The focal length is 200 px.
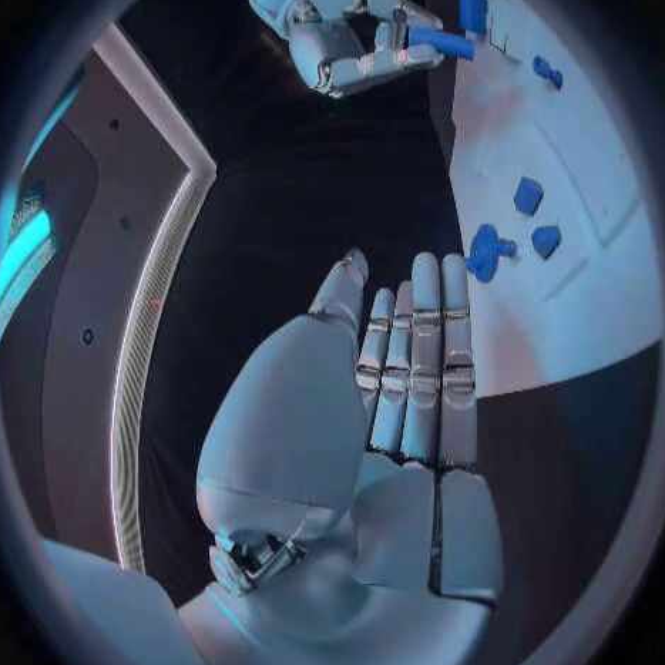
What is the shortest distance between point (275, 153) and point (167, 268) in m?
1.044

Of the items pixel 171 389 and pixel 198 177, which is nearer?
pixel 171 389

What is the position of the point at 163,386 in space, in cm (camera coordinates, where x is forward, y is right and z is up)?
(84.9, -100.3, -25.4)

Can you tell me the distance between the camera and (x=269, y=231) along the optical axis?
3.037 feet

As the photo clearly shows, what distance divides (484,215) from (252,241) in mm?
1021

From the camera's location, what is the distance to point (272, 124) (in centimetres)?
112.7

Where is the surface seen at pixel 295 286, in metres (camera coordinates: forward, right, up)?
(0.794, -0.158, 0.156)

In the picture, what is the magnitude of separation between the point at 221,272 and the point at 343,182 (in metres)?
0.774

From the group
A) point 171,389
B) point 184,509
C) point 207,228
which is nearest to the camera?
point 184,509

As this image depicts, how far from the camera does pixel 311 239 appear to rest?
84.2cm

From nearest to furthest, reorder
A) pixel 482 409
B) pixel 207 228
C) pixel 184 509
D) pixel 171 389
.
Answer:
1. pixel 482 409
2. pixel 184 509
3. pixel 171 389
4. pixel 207 228

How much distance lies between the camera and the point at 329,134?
1073 mm

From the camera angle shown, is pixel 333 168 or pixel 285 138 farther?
pixel 285 138

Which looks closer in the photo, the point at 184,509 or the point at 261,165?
the point at 184,509

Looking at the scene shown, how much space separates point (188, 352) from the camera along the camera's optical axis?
859 millimetres

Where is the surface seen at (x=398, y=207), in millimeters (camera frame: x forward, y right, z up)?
(789, 305, 468)

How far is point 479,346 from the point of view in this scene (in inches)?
8.52

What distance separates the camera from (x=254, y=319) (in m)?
0.805

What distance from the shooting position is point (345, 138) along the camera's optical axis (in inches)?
40.08

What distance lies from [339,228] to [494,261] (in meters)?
0.746

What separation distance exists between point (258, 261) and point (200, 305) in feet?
1.351

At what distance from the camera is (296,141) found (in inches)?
44.77

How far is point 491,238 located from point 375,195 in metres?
0.807
